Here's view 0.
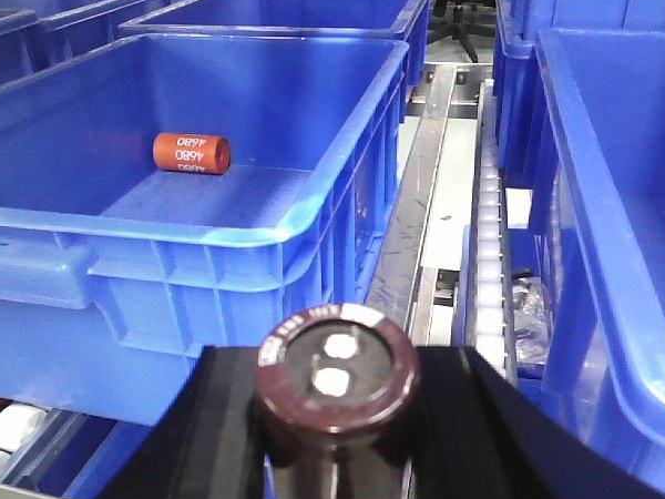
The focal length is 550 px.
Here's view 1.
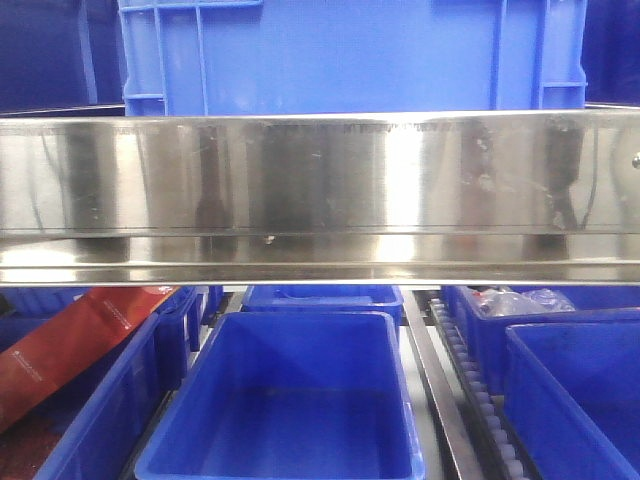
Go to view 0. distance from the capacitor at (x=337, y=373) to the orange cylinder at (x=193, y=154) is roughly 24.2 inches
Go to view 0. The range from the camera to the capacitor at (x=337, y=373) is 3.7 inches.
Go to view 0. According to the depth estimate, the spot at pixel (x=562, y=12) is 21.5 inches from the camera.
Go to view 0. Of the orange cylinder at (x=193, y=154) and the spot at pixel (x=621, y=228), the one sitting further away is the orange cylinder at (x=193, y=154).
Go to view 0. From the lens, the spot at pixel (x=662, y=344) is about 6.9 inches away.
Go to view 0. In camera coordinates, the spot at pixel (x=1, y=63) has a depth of 25.1 inches.
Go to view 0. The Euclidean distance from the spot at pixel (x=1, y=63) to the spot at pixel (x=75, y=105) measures 6.7 inches.
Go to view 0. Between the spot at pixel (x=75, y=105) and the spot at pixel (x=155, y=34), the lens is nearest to the spot at pixel (x=75, y=105).
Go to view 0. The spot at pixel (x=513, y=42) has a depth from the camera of 22.9 inches.
